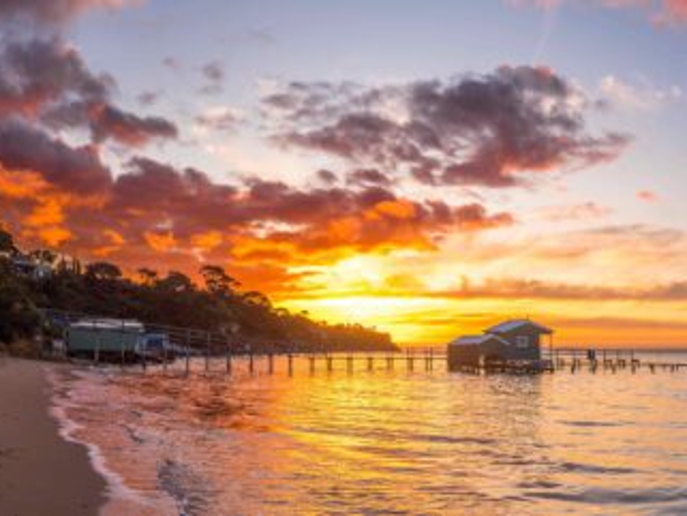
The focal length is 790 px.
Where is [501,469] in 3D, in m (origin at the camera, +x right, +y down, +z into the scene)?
(3.55, 4.74, 17.71)

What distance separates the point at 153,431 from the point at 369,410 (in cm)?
1441

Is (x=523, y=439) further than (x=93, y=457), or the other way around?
(x=523, y=439)

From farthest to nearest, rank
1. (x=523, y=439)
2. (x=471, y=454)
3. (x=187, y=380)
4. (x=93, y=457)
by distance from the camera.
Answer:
(x=187, y=380)
(x=523, y=439)
(x=471, y=454)
(x=93, y=457)

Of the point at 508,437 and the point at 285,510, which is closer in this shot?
the point at 285,510

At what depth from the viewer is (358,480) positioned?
15279 mm

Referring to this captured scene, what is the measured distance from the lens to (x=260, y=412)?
31.5 meters

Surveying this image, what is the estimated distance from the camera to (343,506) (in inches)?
502

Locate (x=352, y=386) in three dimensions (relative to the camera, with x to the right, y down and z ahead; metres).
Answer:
(0.64, 9.38, 57.93)

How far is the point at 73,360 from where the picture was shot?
76.4 m

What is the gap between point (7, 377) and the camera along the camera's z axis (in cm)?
3830

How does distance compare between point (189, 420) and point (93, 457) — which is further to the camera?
point (189, 420)

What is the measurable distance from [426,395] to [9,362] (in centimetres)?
2988

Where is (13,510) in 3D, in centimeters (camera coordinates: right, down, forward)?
(-377, 289, 913)

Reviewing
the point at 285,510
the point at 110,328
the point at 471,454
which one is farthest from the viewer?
the point at 110,328

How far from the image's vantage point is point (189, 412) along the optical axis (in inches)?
1172

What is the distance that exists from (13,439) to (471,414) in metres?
21.6

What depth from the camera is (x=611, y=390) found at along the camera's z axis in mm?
58106

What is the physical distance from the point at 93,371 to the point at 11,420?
157ft

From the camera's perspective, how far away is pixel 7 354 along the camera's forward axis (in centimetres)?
6704

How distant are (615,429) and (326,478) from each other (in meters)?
16.8

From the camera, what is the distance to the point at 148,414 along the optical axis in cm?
2722

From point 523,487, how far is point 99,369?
195ft
